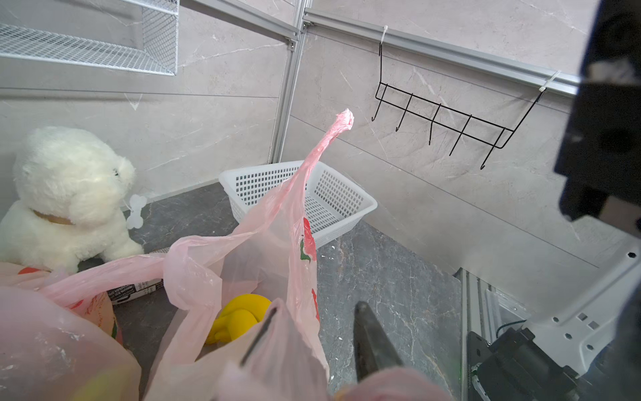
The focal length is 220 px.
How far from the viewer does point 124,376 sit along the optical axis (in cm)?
21.7

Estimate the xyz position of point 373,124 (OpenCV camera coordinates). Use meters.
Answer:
(0.164, -0.192, 0.691)

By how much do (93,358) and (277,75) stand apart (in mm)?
743

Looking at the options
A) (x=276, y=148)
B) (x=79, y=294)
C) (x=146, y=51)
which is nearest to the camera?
(x=79, y=294)

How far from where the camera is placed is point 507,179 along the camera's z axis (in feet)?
1.818

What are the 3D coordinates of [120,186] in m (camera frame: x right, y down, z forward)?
(-0.274, -0.006, 0.306)

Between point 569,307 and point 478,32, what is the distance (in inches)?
20.98

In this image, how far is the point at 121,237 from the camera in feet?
1.192

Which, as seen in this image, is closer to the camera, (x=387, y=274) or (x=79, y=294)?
(x=79, y=294)

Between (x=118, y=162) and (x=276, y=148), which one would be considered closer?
(x=118, y=162)

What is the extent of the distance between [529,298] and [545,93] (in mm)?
486

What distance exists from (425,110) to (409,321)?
1.606ft

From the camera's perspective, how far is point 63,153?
25.9 centimetres

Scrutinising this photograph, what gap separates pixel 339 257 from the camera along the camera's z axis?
0.561 meters

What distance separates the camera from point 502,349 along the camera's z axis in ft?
1.112

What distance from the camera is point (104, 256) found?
1.184 ft

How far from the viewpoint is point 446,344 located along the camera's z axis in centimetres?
44.7
